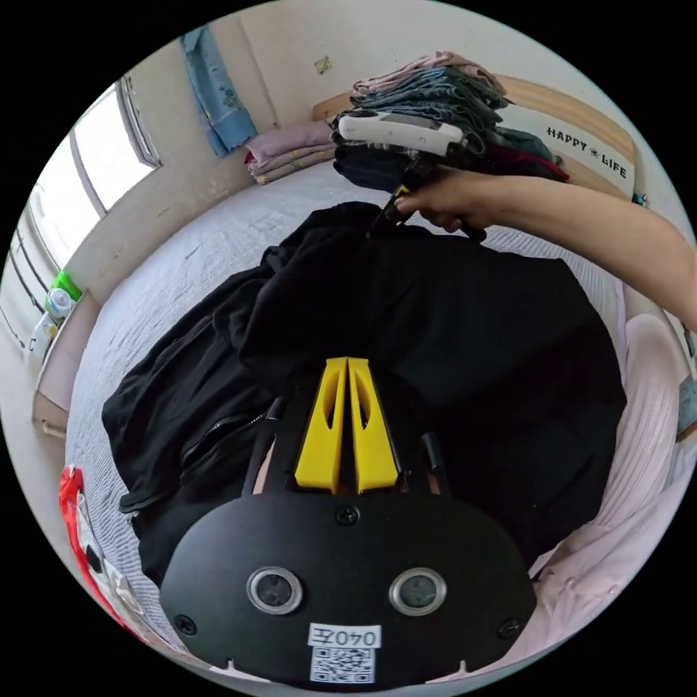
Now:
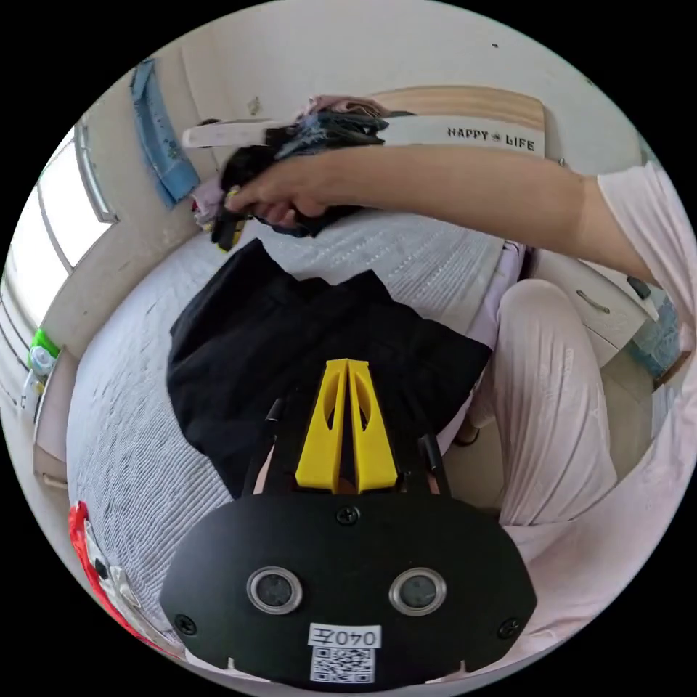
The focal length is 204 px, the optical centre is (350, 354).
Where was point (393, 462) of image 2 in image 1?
on the gripper
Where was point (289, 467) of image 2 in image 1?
on the gripper
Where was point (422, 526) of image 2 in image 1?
on the gripper
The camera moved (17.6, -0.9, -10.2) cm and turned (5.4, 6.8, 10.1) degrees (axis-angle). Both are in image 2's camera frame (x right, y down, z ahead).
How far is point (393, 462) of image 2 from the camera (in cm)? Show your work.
Match in image 1: it moves with the camera, so can't triangulate
Depth ≈ 6.7 cm
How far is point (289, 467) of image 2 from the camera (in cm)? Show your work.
Match in image 1: it moves with the camera, so can't triangulate
Depth ≈ 6.3 cm
